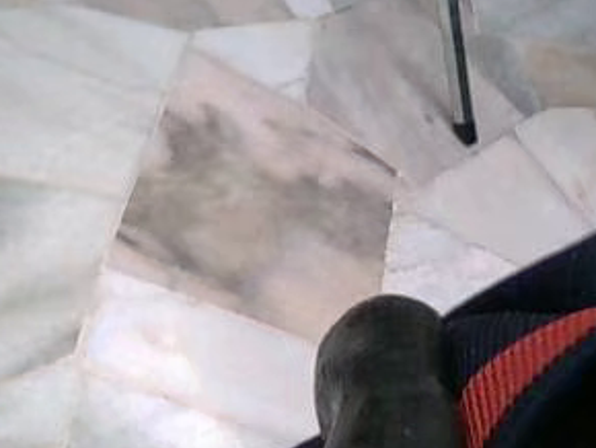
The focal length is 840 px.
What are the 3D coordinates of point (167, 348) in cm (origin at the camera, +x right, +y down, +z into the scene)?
(-13.8, 13.6, 91.2)

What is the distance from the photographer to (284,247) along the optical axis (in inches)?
39.85

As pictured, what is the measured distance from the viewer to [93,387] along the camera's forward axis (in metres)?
0.87

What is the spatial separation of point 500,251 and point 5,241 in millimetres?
587

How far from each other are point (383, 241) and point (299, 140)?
0.18m

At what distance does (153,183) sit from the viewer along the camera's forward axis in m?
1.04

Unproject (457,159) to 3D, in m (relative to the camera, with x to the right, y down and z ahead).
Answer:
(0.219, -0.086, 1.142)

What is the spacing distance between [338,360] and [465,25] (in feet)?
4.30

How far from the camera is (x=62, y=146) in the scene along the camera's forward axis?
1057mm

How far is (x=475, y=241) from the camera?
1061mm

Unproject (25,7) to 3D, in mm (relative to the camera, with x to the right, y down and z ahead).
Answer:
(-357, -284, 1194)

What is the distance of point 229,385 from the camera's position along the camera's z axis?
0.89 m

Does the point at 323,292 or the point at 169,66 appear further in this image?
the point at 169,66

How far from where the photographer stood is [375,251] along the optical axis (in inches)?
40.43

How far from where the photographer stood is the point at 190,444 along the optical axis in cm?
84.8

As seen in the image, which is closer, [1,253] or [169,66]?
[1,253]

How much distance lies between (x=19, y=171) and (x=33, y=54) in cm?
19.4

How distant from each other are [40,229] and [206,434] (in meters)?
0.31

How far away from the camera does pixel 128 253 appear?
977 millimetres

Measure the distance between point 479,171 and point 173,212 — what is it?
41.5 centimetres
